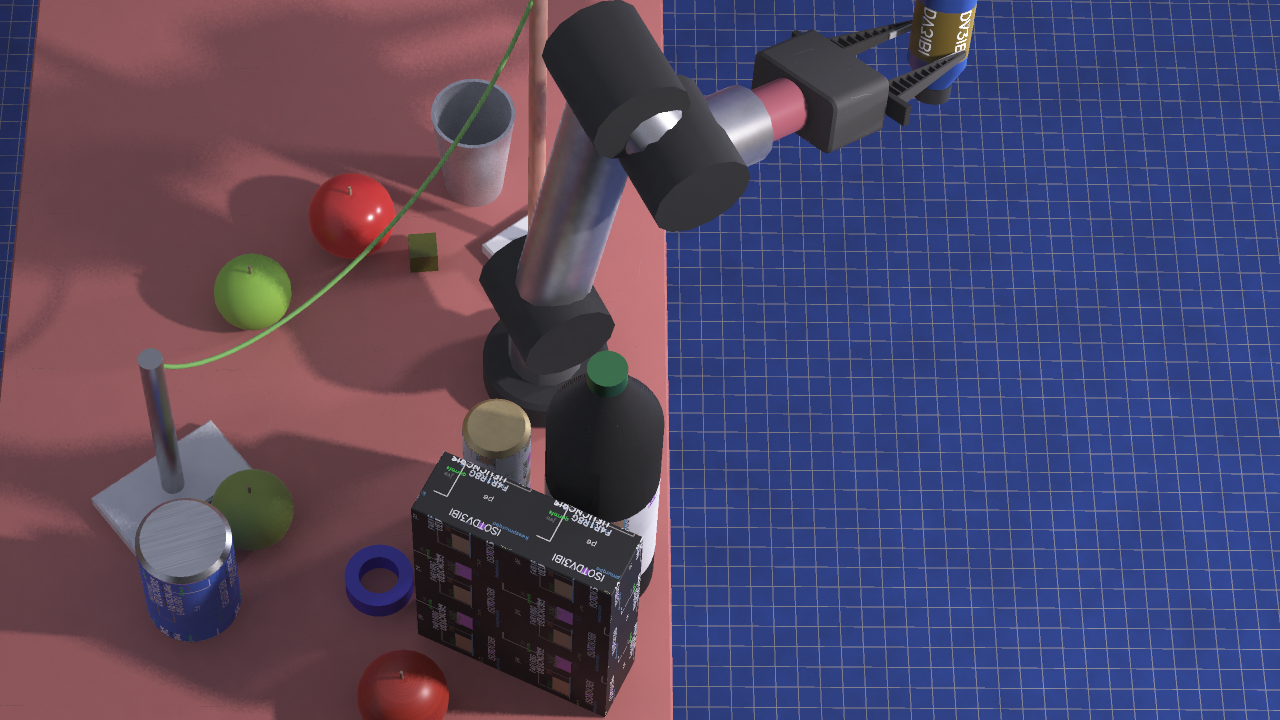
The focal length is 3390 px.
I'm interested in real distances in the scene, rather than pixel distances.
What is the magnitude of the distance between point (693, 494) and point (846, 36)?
1.022 metres

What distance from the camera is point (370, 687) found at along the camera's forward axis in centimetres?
258.7

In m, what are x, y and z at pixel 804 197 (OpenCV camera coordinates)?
(0.183, -0.180, 3.765)

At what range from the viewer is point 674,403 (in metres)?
3.627

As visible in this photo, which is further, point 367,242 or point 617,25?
point 367,242

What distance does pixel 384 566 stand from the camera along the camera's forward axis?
2700mm

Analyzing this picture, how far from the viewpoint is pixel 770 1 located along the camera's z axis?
3.900 meters

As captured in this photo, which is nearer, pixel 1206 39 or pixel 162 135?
pixel 162 135

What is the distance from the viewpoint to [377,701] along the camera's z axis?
2581mm

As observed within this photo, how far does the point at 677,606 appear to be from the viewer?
11.499 feet

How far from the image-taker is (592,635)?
2.529m

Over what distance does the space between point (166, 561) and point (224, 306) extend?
27.9cm

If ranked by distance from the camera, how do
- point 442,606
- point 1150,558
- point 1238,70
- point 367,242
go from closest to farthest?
point 442,606 < point 367,242 < point 1150,558 < point 1238,70

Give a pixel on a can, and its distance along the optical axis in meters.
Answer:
[188,569], 2.574 meters

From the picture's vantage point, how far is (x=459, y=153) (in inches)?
110.02

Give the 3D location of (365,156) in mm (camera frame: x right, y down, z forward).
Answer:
(-235, -174, 2901)

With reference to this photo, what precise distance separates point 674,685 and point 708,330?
42.4 cm

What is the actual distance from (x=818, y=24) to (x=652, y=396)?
4.752 feet
